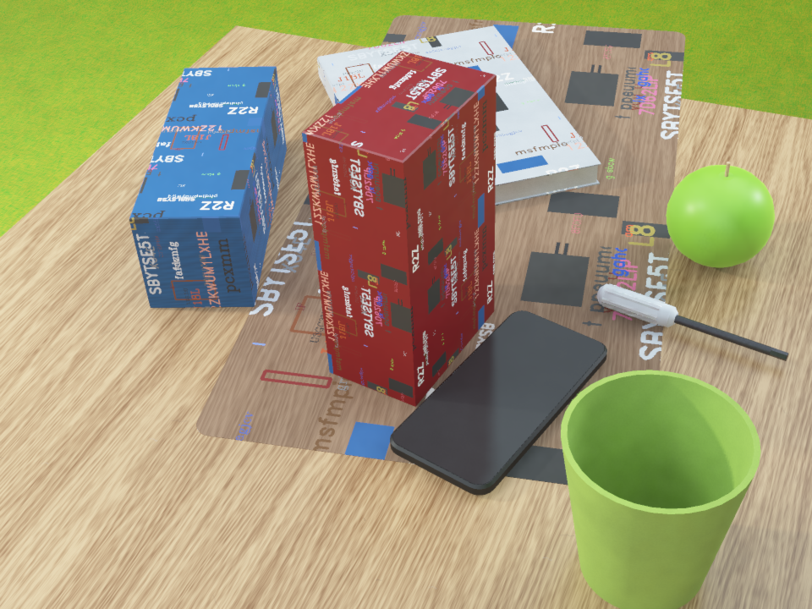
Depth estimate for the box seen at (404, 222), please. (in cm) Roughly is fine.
61 cm
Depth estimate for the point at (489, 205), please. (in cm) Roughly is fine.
69 cm
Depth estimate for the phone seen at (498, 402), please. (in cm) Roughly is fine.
68 cm
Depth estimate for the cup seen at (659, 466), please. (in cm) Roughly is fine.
60 cm
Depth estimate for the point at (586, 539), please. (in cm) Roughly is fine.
56 cm
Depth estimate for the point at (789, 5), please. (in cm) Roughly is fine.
250 cm
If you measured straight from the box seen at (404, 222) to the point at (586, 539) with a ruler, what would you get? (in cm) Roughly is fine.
18 cm
